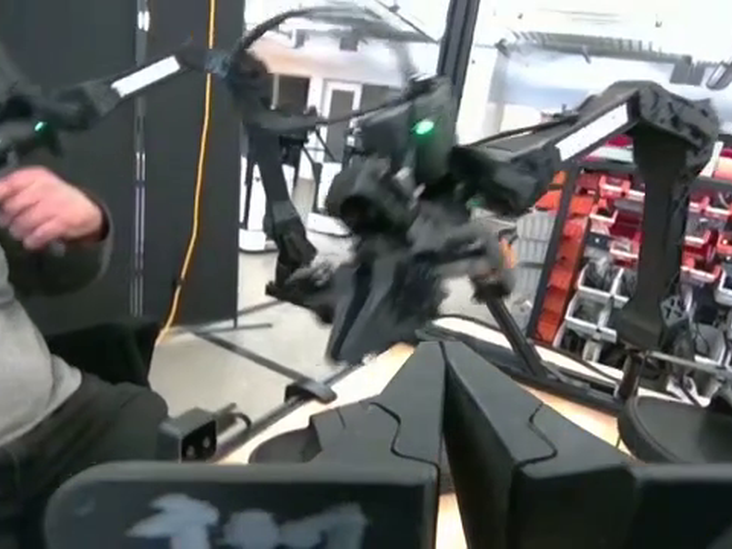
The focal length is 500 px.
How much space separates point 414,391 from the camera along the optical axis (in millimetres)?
78

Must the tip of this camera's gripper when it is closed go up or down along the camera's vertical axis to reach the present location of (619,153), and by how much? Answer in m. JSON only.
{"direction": "up", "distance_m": 0.541}

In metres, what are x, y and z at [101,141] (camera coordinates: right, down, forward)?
(-1.087, -0.550, 2.073)

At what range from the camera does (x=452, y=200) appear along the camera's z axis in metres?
0.421

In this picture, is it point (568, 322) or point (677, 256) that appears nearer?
point (677, 256)

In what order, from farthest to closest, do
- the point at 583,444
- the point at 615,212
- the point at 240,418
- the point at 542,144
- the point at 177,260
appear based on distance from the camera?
1. the point at 177,260
2. the point at 615,212
3. the point at 240,418
4. the point at 542,144
5. the point at 583,444

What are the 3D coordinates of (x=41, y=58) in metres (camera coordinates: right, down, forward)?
(-1.174, -0.784, 1.834)

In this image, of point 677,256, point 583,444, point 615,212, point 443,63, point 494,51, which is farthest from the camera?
point 494,51

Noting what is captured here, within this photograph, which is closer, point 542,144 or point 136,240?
point 542,144

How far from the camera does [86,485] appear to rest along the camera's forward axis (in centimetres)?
3.5

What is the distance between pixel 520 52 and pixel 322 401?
4707 mm

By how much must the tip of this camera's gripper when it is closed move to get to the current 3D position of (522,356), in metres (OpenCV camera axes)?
(0.212, 0.100, 0.596)

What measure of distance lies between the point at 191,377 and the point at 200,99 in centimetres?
124.0

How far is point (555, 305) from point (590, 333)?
30.0 centimetres

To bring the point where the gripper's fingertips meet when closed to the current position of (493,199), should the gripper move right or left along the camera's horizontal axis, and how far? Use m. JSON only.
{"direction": "right", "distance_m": 0.097}

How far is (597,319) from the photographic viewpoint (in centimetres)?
212.7

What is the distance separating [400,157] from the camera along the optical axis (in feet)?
1.258

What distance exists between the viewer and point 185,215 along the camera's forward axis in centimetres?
237.4

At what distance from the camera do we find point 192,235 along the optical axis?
2.421m

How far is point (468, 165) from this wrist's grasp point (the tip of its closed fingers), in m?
0.337

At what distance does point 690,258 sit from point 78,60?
2537mm

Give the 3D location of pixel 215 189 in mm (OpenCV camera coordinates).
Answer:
(-726, -412, 2434)

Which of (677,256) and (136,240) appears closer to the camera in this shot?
(677,256)

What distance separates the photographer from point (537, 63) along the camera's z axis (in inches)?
173.56

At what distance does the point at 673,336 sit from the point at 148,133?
7.104ft

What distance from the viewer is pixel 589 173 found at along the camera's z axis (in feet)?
7.401

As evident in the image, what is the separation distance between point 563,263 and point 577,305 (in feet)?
0.866
